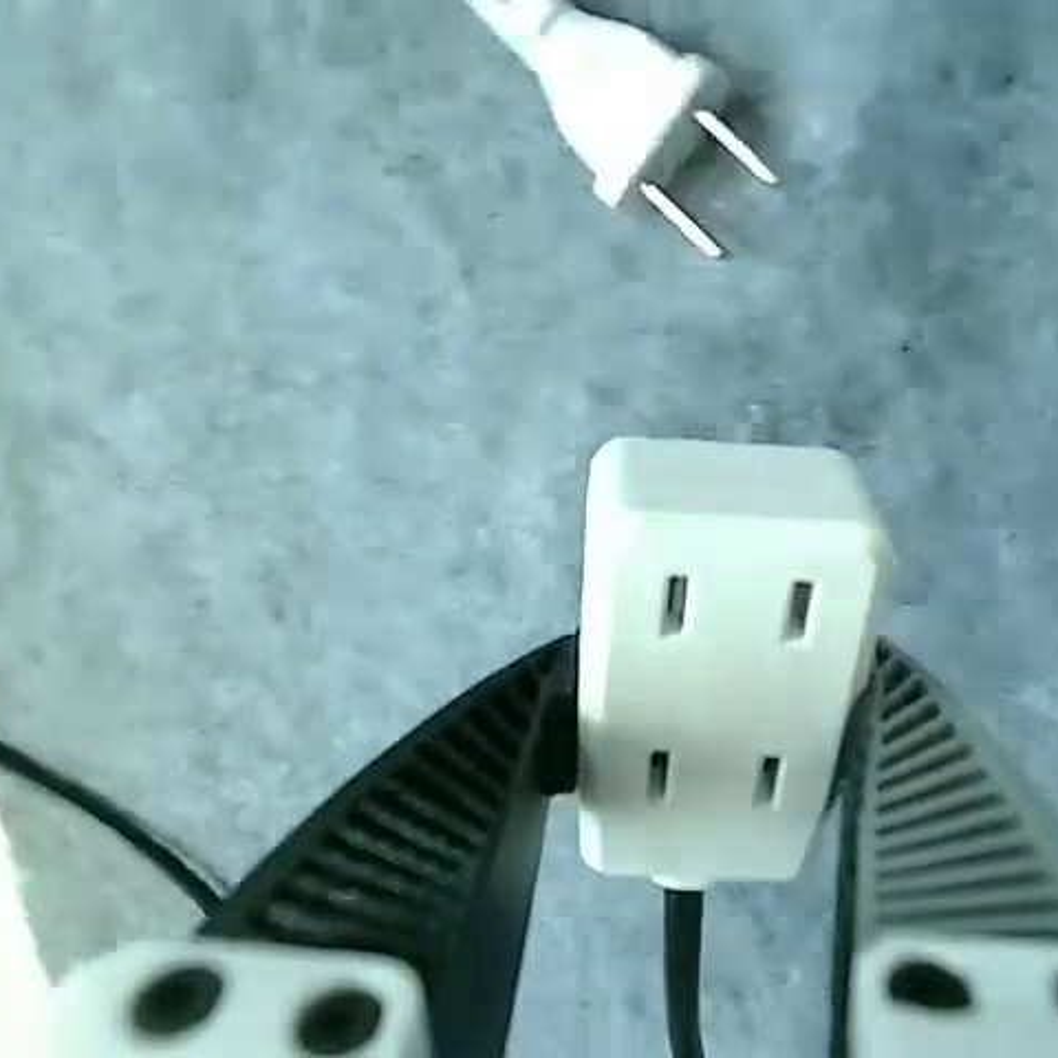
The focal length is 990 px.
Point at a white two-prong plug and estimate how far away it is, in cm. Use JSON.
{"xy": [633, 104], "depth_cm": 14.1}
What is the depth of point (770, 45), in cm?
14.6
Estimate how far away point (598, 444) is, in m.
0.177
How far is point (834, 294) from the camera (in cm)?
15.7
